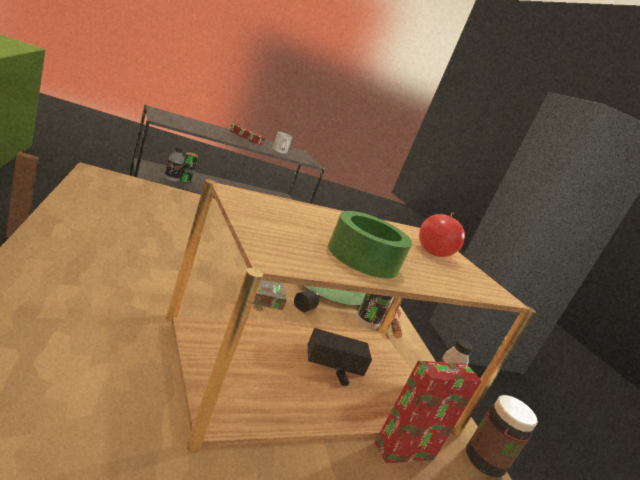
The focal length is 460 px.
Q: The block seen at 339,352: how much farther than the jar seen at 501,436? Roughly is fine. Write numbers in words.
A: one hundred eleven millimetres
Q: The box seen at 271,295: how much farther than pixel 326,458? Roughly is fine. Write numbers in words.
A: three hundred four millimetres
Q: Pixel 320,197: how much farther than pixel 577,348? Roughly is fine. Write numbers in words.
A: one thousand two hundred sixty millimetres
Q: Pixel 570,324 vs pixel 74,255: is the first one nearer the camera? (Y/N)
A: N
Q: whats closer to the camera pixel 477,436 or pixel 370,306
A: pixel 477,436
